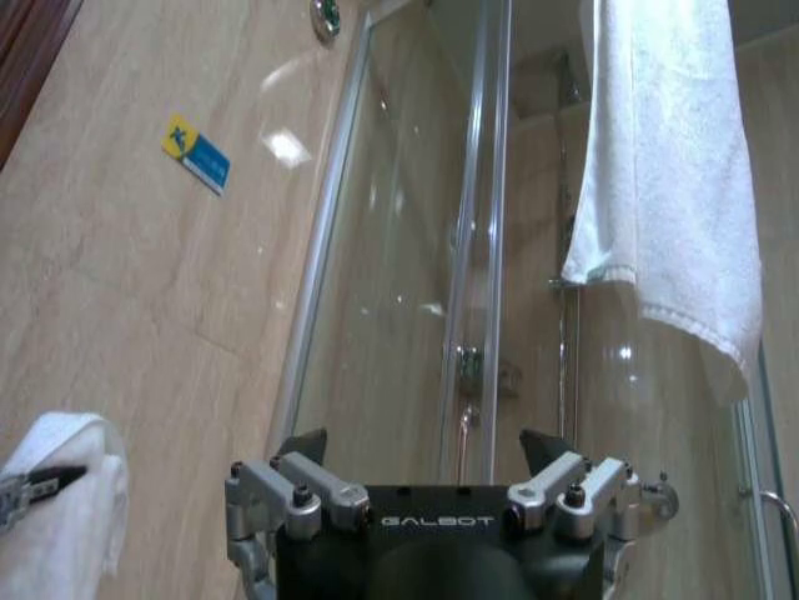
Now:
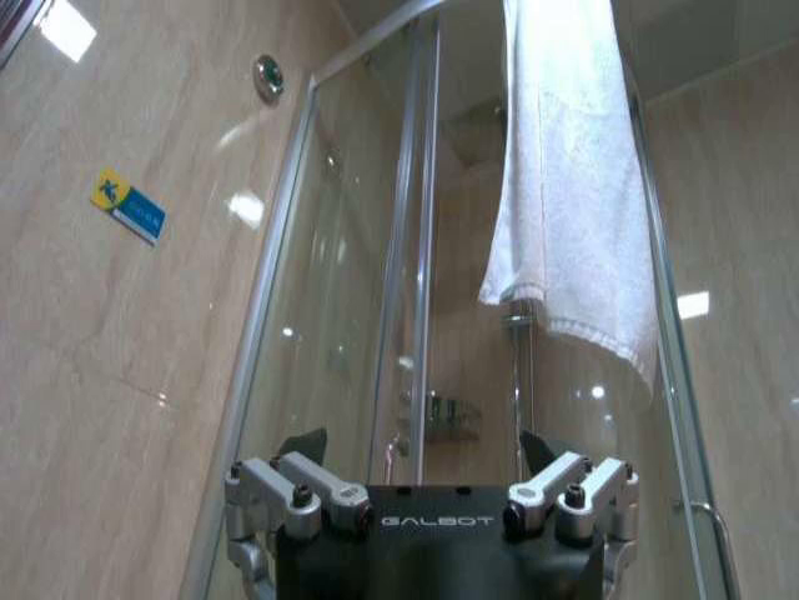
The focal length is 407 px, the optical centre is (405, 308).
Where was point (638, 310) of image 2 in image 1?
[742, 302]
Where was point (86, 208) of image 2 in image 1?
[159, 155]
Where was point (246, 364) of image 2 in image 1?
[305, 317]
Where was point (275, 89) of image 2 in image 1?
[331, 28]
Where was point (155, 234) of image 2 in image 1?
[221, 183]
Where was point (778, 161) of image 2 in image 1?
out of view
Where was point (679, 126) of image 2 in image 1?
[760, 83]
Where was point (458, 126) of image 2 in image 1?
[517, 74]
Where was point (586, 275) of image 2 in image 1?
[683, 260]
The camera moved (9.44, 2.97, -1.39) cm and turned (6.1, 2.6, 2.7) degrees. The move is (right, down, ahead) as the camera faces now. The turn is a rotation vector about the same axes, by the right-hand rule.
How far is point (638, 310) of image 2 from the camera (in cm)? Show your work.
Same point in image 1: (742, 302)
Lens distortion: small
With the camera's turn undone = (742, 302) rotated by (-6.1, -2.6, -2.7) degrees = (713, 330)
Disparity in x = 713 - 638 = 75 px
Pixels from centre = 713 - 405 = 308 px
Depth = (focal length * move right - pixels from centre * move ahead) / disparity = (407 * 9.44 - 308 * (-1.39)) / 75 = (3842.08 - (-428.12)) / 75 = 4270.2 / 75 = 56.9 cm
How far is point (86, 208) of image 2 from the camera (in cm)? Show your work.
Same point in image 1: (159, 155)
Lens distortion: small, but non-square pixels can throw off triangulation
Depth by eye: about 70.5 cm
